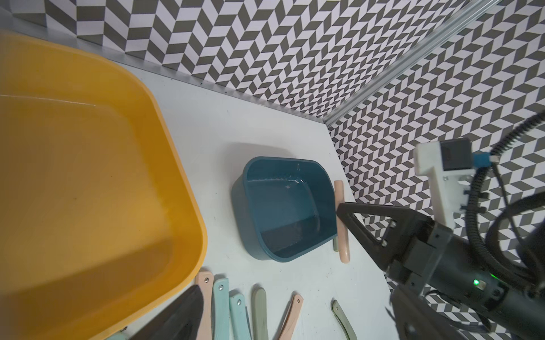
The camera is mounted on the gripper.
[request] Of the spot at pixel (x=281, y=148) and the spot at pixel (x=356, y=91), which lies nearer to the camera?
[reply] It's the spot at pixel (x=281, y=148).
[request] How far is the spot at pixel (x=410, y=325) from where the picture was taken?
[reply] Around 7.7 cm.
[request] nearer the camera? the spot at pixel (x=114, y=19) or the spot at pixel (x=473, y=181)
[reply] That would be the spot at pixel (x=473, y=181).
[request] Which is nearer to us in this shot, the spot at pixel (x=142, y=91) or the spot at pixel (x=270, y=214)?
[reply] That's the spot at pixel (x=142, y=91).
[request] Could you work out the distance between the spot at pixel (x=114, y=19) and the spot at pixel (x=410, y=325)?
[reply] Straight line: 42.4 cm.
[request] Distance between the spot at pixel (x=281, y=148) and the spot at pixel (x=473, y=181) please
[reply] That's roughly 35.3 cm.
